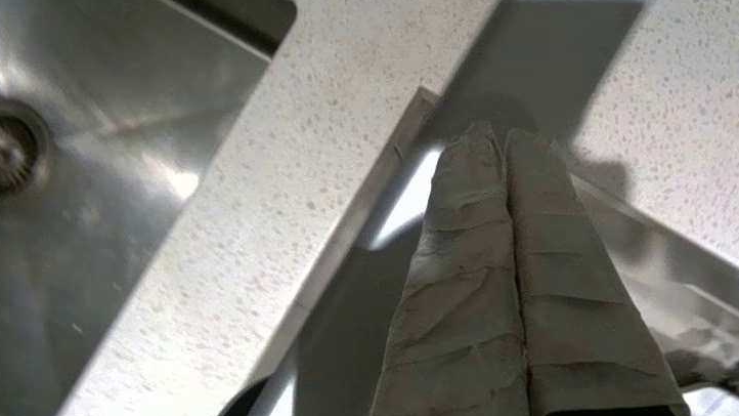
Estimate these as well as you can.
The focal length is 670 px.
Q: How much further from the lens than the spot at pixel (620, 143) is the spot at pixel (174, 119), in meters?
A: 0.219
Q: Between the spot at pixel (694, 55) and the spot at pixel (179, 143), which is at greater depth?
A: spot at pixel (179, 143)
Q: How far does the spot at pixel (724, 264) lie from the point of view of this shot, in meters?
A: 0.425
